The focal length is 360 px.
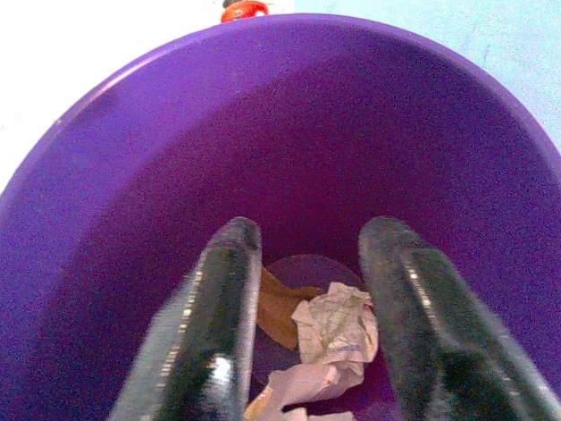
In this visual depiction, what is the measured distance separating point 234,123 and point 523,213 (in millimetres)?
198

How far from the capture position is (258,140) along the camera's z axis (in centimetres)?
29.6

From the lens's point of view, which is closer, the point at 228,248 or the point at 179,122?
the point at 228,248

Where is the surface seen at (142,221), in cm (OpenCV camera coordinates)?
(-10.6, 0.8, 27.9)

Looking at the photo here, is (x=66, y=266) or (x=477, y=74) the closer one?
(x=477, y=74)

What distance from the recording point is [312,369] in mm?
352

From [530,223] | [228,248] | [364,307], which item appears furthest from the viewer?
[364,307]

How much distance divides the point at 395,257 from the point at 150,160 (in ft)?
0.75

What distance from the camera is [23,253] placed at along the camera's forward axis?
0.646 feet

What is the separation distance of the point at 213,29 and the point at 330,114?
0.10m

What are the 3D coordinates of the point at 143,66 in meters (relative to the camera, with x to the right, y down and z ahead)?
(-0.085, -0.089, 0.224)

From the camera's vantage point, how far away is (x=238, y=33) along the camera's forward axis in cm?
22.4

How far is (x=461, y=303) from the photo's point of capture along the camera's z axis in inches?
2.53

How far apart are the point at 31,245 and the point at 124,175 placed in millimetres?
74

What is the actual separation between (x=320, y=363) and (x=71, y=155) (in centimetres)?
28.8

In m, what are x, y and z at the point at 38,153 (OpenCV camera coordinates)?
(-0.134, -0.032, 0.201)

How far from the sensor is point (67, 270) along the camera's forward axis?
22.3cm

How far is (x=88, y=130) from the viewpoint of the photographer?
22.1cm

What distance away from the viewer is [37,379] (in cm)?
18.5

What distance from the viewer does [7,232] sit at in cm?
18.9

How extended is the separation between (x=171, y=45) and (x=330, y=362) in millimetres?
307

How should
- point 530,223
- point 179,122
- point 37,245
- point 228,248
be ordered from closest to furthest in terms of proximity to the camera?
point 228,248
point 530,223
point 37,245
point 179,122

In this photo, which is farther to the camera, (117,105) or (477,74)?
(117,105)
